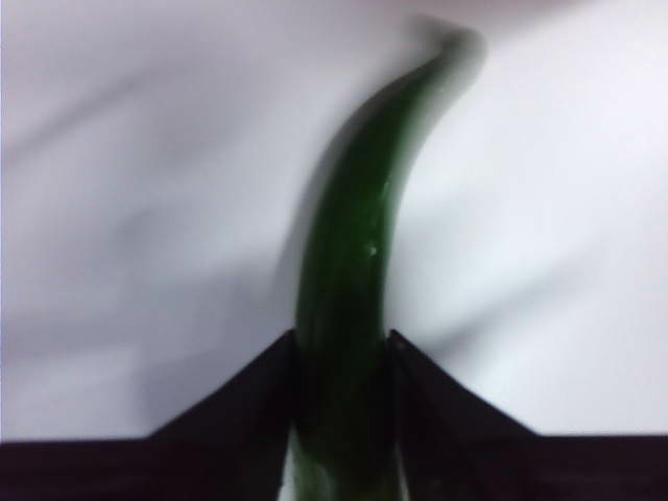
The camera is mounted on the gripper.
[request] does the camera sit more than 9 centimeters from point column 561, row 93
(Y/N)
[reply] Y
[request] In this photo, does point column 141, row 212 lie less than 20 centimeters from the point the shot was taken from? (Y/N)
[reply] Y
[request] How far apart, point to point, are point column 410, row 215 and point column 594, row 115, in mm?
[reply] 70 millimeters
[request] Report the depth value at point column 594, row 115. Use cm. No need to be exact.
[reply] 16 centimeters
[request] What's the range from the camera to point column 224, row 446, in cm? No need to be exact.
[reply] 8 centimeters
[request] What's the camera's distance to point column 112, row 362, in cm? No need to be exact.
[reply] 14 centimeters
